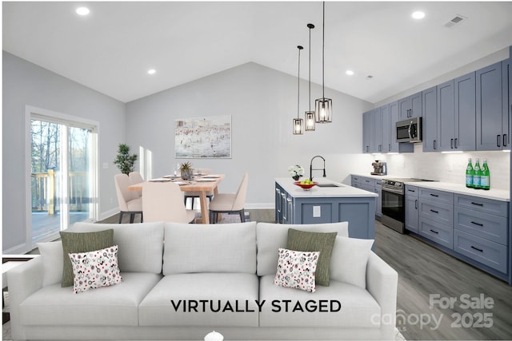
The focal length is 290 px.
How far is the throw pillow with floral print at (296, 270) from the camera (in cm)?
191.9
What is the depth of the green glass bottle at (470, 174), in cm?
378.9
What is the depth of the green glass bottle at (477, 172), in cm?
368.4
